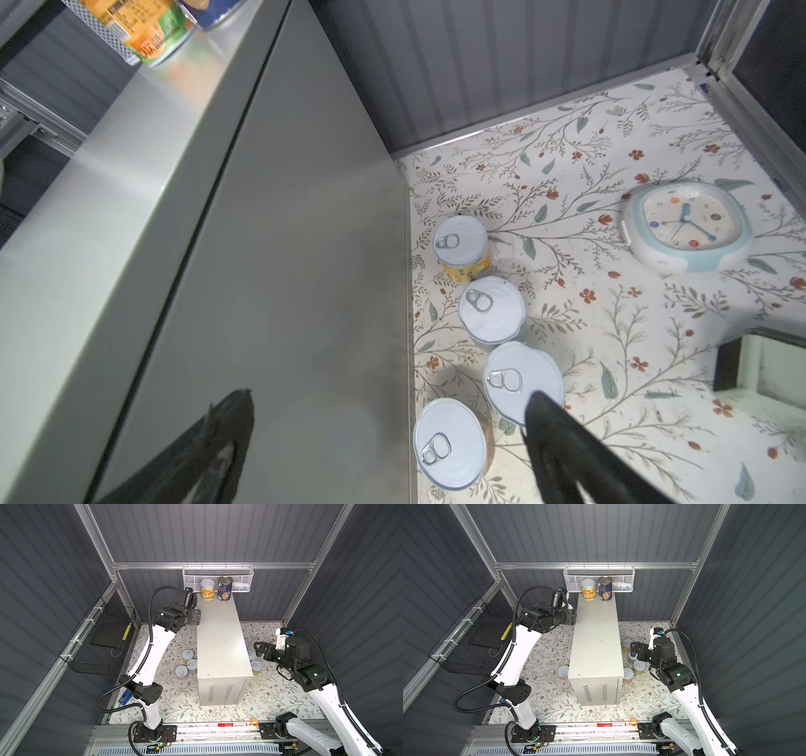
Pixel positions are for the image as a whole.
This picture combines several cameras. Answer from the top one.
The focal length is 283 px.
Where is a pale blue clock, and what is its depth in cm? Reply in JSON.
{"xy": [686, 227], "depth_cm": 31.3}
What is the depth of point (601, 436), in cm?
28.7
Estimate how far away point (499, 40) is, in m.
0.455
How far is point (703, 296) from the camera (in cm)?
30.2
